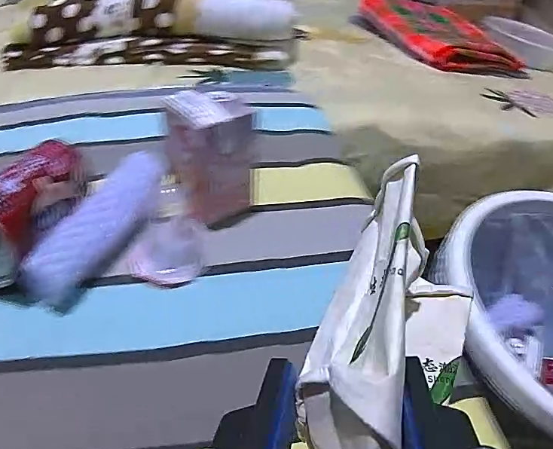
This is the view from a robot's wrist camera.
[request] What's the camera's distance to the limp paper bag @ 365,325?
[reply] Close to 12.2 cm.
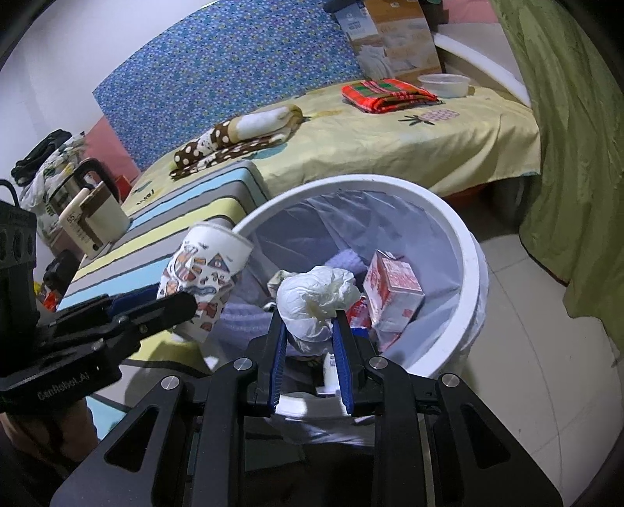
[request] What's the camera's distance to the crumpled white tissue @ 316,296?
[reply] Close to 10.7 cm.
